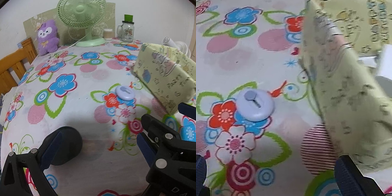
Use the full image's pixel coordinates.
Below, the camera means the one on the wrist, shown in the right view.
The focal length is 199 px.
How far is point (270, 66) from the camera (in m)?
0.255
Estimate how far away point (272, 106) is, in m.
0.206
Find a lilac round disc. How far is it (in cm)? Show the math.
Pixel: (255, 103)
Edge pixels: (237, 108), (273, 100)
Span in pixels = sqrt((273 - 237)^2 + (108 - 100)^2) = 37 px
Real span: about 3.8 cm
Distance = focal length * real span / span in pixels = 199 * 3.8 / 37 = 20.4 cm
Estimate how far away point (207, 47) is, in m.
0.300
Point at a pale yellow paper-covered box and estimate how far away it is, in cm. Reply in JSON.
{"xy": [342, 110], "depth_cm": 12.6}
